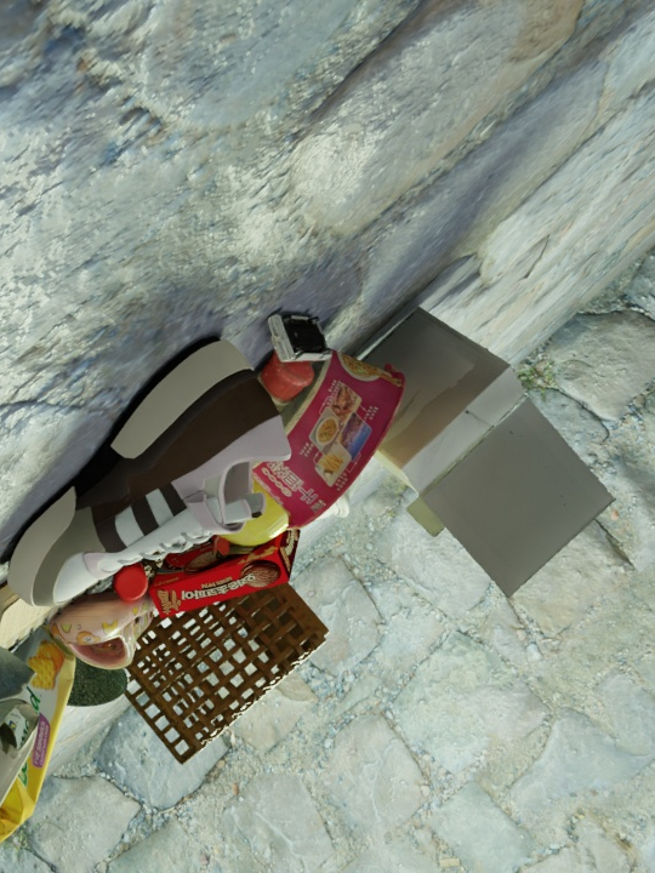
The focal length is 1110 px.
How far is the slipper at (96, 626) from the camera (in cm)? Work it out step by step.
Edges: (49, 622), (152, 621)
Real size across the line of sight ≈ 11.3 cm
Size in the image = √((152 − 49)² + (622 − 621)²) = 103 px
Depth = focal length × real size / size in the image = 1110 × 11.3 / 103 = 121.8 cm
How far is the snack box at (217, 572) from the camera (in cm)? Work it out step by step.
Edges: (148, 593), (295, 550)
Real size across the line of sight ≈ 17.4 cm
Size in the image = √((295 − 148)² + (593 − 550)²) = 153 px
Depth = focal length × real size / size in the image = 1110 × 17.4 / 153 = 126.2 cm
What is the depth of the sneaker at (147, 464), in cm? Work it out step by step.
Edges: (251, 364), (28, 602)
Real size across the line of sight ≈ 25.4 cm
Size in the image = √((251 − 28)² + (602 − 364)²) = 326 px
Depth = focal length × real size / size in the image = 1110 × 25.4 / 326 = 86.5 cm
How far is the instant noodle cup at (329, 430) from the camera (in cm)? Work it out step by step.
Edges: (396, 370), (287, 523)
Real size across the line of sight ≈ 17.7 cm
Size in the image = √((396 − 287)² + (523 − 370)²) = 188 px
Depth = focal length × real size / size in the image = 1110 × 17.7 / 188 = 104.5 cm
